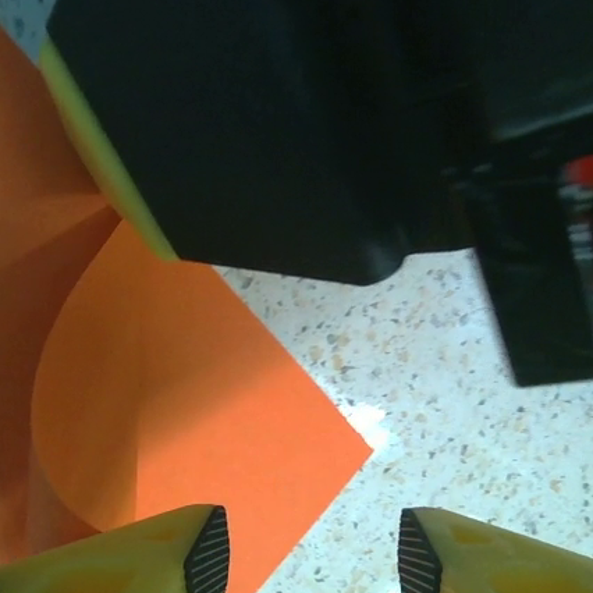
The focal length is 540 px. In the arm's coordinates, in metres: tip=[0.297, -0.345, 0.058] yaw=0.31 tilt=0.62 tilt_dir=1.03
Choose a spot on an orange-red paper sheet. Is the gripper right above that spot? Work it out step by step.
Orange-red paper sheet: pixel (171, 402)
Where the gripper would land: (226, 458)
Gap right in the picture ≈ -0.013 m
Gap up in the picture ≈ 0.016 m
Picture right, in the arm's axes = (cos(yaw), sin(yaw)) = (cos(0.31), sin(0.31)) = (0.952, 0.305)
Picture up, in the arm's axes = (-sin(yaw), cos(yaw)) = (-0.305, 0.952)
Move = gap right × picture right + gap up × picture up = -0.013 × (0.952, 0.305) + 0.016 × (-0.305, 0.952) = (-0.017, 0.011) m
New position = tip + move = (0.297, -0.345) + (-0.017, 0.011) = (0.280, -0.334) m
Length of the move = √((-0.017)² + 0.011²) = 0.02025 m
Lined up (within 0.02 m)? 0.02025 ≥ 0.02, so no
